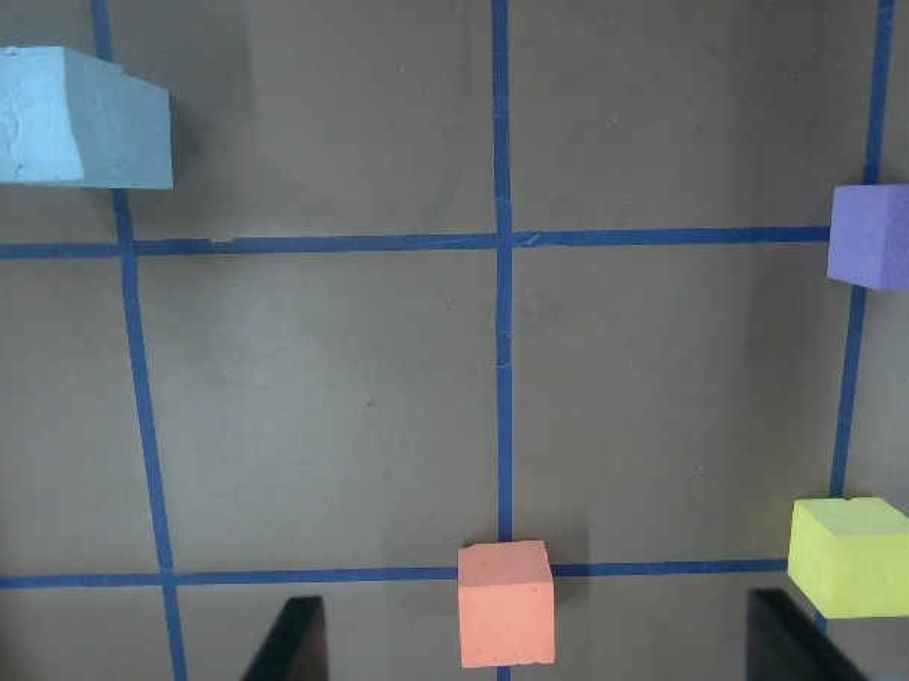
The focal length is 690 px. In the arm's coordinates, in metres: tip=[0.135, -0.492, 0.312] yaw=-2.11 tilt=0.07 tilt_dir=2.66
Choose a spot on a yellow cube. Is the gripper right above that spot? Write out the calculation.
Yellow cube: at (857, 551)
Spot straight below the gripper: (498, 368)
Gap right in the image ≈ 0.226 m
Gap up in the image ≈ -0.113 m
Image right, in the arm's axes = (cos(yaw), sin(yaw)) = (cos(-2.11), sin(-2.11)) = (-0.513, -0.858)
Image up, in the arm's axes = (-sin(yaw), cos(yaw)) = (0.858, -0.513)
Move = gap right × image right + gap up × image up = 0.226 × (-0.513, -0.858) + (-0.113) × (0.858, -0.513) = (-0.213, -0.136) m
Target = tip + move = (0.135, -0.492) + (-0.213, -0.136) = (-0.078, -0.628) m
Distance to move = √((-0.213)² + (-0.136)²) = 0.253 m
Lined up (within 0.02 m)? 0.253 ≥ 0.02, so no
